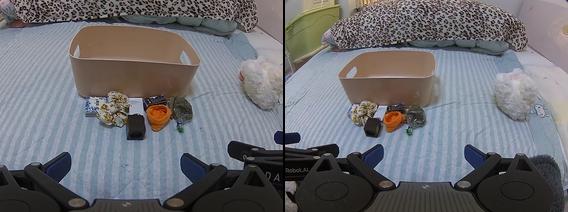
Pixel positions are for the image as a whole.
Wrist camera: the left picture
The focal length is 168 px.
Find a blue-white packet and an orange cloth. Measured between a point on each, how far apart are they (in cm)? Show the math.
Blue-white packet: at (92, 105), depth ~ 34.6 cm
Orange cloth: at (158, 115), depth ~ 34.8 cm
Offset in the image plane ~ 14.0 cm
Depth offset = 34.8 - 34.6 = 0.2 cm
Straight-line distance = sqrt(offset in the image plane**2 + depth offset**2) = sqrt(14.0**2 + 0.2**2) = 14.0 cm
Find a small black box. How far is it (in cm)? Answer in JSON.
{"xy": [155, 100], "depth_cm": 36.3}
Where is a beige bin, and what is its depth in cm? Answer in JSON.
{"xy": [134, 72], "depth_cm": 32.3}
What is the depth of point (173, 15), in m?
0.704
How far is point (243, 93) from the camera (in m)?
0.439
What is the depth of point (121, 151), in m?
0.298
